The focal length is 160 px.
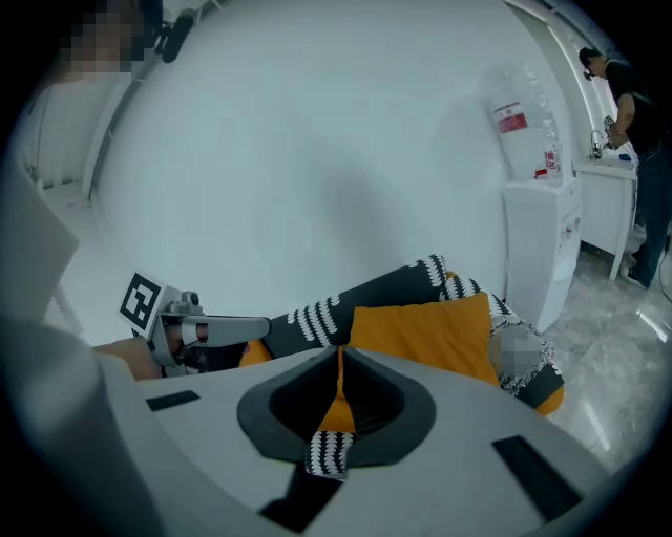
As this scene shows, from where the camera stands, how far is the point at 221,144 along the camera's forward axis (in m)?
0.520

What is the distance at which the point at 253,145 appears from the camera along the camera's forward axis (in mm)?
529

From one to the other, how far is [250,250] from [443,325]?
0.855 m

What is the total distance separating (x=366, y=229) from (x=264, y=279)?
1.877ft

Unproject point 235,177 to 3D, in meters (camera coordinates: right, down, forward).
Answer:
(-0.461, -0.417, 0.588)

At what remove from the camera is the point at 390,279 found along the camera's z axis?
0.702m

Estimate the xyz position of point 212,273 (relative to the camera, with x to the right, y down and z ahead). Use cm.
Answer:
(-74.0, 2.3, 79.9)

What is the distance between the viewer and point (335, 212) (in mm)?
634

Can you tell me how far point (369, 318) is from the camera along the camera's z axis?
614 mm

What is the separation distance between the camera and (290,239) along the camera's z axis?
2.274 feet

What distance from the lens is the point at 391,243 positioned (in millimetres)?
669

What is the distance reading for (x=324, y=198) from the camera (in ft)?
2.017

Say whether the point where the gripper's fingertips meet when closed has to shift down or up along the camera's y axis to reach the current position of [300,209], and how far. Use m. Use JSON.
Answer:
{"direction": "up", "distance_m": 0.308}

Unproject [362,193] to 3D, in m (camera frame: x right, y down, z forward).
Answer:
(0.102, -0.305, 0.596)

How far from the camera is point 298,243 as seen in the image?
2.292 ft

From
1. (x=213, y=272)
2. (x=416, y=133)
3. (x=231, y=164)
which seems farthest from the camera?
(x=213, y=272)

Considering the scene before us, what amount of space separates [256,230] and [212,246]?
1.037 ft

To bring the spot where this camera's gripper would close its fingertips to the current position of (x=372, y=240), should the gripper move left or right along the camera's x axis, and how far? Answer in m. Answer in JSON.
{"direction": "right", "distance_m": 0.158}

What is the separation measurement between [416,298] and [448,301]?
0.192 m

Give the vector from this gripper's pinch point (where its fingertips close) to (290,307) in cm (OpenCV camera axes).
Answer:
(-25.2, 16.0, 73.3)

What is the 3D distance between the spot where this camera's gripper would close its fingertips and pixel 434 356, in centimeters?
42.2

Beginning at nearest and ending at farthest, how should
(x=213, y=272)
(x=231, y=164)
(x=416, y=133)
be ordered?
(x=416, y=133) < (x=231, y=164) < (x=213, y=272)

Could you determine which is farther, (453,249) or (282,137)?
(453,249)

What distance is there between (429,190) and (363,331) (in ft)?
2.087

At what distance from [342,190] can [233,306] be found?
3.004 feet

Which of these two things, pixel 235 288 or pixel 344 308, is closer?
pixel 344 308
